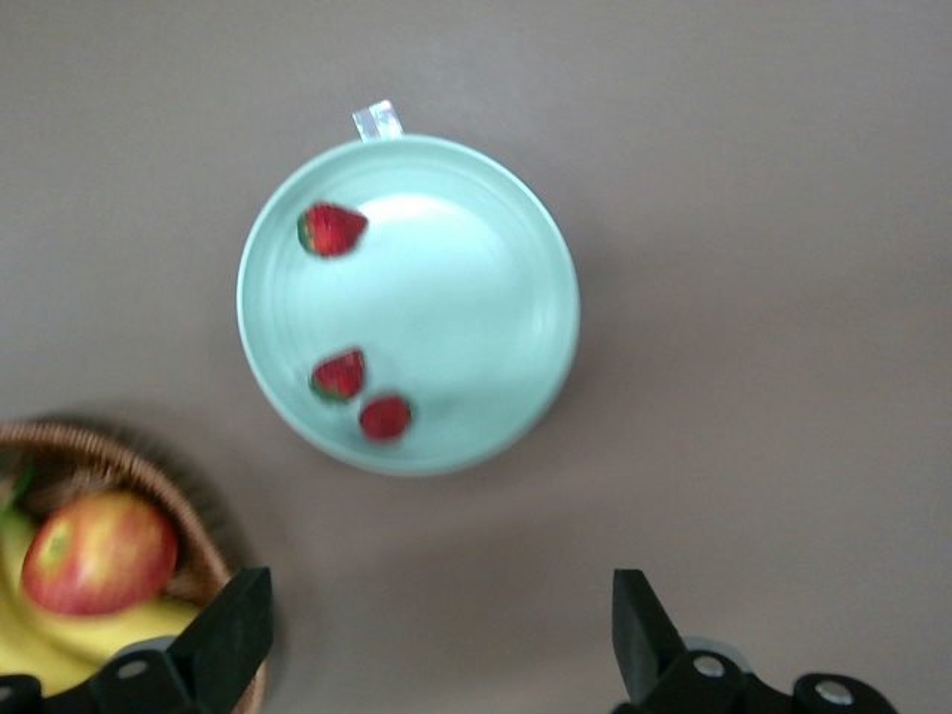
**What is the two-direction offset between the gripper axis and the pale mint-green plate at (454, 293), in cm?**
Go 0.6 cm left and 8.8 cm up.

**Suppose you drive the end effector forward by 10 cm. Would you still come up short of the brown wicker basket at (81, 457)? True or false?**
true

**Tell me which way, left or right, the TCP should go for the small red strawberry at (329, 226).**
The answer is left.

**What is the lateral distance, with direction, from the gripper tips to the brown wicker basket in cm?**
Looks like 23.9 cm left.

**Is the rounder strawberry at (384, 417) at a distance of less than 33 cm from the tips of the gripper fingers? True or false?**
true

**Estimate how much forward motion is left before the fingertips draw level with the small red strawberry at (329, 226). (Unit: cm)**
About 16.6 cm.

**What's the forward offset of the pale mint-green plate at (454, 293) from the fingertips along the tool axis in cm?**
That'd be 20.0 cm.

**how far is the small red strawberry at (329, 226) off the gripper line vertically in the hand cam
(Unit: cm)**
Looks like 12.4 cm up.

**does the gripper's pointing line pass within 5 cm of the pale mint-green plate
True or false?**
false

